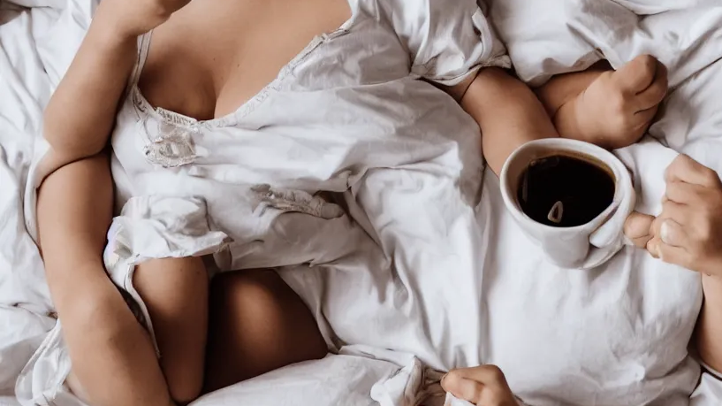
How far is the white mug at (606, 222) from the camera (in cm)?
81.0
